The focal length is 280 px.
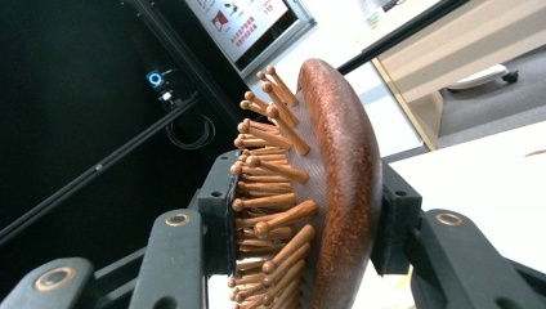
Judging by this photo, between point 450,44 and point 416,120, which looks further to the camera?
point 416,120

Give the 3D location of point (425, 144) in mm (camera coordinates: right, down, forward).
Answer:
(813, -50, 1474)

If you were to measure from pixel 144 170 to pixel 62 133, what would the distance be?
0.36 metres

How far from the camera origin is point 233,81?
1556mm

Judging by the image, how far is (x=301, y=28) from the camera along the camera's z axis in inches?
55.30

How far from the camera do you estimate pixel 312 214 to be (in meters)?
0.08

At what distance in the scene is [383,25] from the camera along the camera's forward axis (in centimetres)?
120.3

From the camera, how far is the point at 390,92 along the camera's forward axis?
4.573ft

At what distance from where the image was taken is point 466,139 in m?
1.41

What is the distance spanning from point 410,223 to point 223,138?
5.308ft

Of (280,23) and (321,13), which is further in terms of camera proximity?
(280,23)

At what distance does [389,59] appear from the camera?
52.12 inches

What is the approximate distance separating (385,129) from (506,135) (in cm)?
115.1

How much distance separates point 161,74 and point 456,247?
161.6 centimetres

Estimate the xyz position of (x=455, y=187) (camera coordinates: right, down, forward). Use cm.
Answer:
(23.6, 4.3, 35.7)

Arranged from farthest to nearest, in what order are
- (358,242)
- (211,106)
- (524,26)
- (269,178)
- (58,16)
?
(211,106) > (58,16) > (524,26) > (269,178) > (358,242)

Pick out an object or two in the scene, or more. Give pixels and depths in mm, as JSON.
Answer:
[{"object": "pins", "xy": [271, 193], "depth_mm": 89}]

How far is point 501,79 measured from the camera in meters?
1.62
